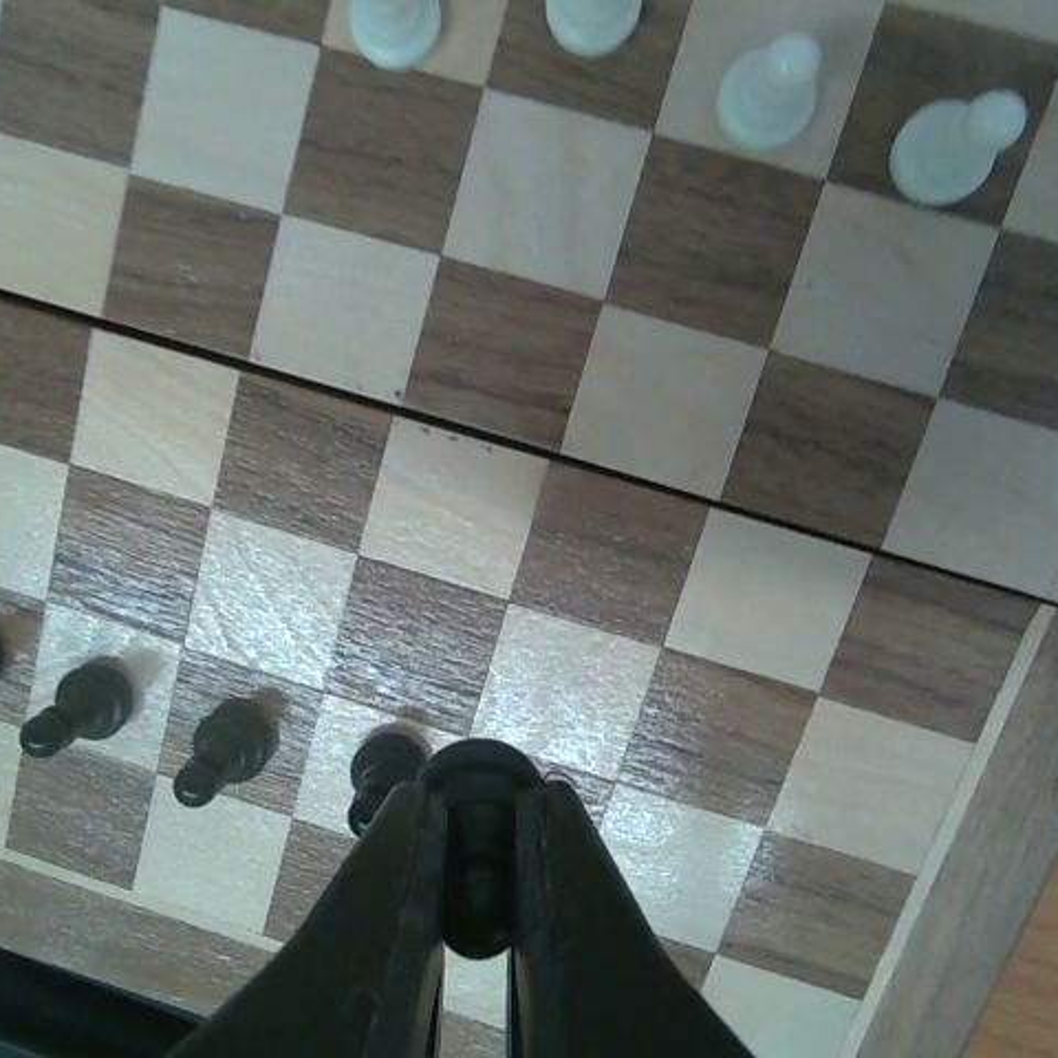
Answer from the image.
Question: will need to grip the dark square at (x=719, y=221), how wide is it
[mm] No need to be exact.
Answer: 30 mm

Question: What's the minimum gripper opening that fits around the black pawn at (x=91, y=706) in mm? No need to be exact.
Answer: 13 mm

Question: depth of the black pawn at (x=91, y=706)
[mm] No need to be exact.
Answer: 171 mm

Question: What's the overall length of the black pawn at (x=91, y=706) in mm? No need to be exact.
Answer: 24 mm

